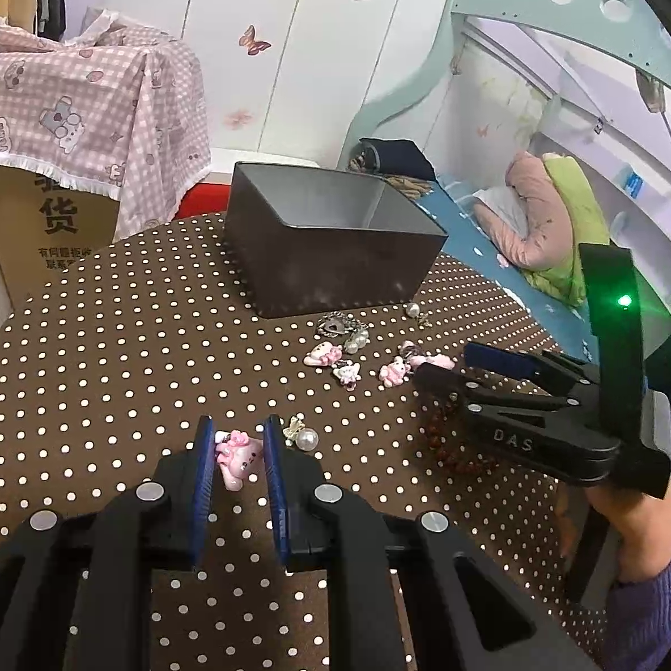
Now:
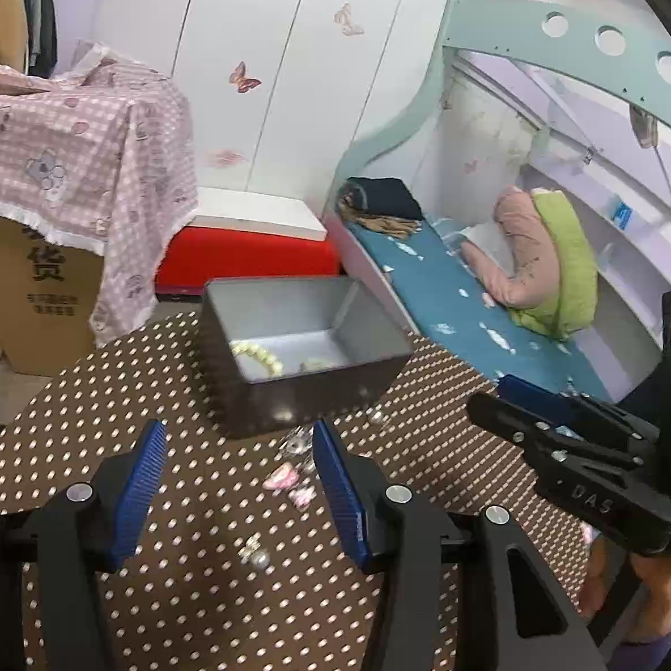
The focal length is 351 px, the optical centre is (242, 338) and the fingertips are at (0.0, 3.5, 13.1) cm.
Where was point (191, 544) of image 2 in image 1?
[226, 422]
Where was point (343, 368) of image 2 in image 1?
[382, 234]
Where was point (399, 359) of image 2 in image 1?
[435, 240]
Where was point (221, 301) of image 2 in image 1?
[252, 174]
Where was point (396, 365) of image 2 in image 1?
[430, 252]
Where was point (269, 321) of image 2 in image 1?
[301, 205]
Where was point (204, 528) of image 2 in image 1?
[240, 405]
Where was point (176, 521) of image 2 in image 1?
[208, 396]
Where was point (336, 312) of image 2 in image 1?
[364, 215]
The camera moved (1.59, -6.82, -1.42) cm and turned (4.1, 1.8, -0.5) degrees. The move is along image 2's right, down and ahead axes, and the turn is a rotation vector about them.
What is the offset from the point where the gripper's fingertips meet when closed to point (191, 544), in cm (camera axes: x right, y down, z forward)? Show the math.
Same point in image 1: (226, 422)
Lens distortion: too large to triangulate
Depth ~ 18.0 cm
Right of the camera ~ -3.0 cm
Down from the camera ~ 12.1 cm
Offset = (right, down, depth) - fingertips = (-3.0, 12.1, 18.0) - (0.0, 3.5, 13.1) = (-3.0, 8.6, 4.9) cm
Would the fingertips close on that exact spot? no
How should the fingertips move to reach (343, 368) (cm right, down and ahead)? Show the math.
Same point in image 1: (382, 234)
Lens distortion: too large to triangulate
Depth ~ 21.6 cm
Right of the camera ~ 6.4 cm
Down from the camera ~ 1.9 cm
Offset = (right, down, depth) - fingertips = (6.4, 1.9, 21.6) - (0.0, 3.5, 13.1) = (6.4, -1.6, 8.5) cm
Would the fingertips close on that exact spot? no
